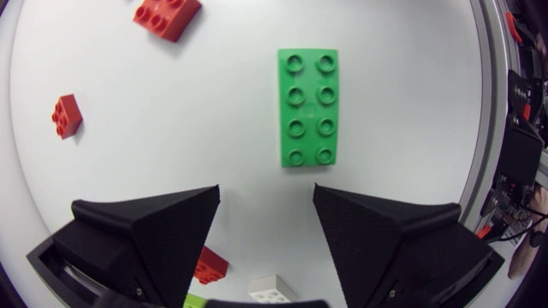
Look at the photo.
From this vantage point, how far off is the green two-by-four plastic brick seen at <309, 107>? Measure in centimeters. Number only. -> 9.6
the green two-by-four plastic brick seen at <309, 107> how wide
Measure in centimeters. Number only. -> 3.1
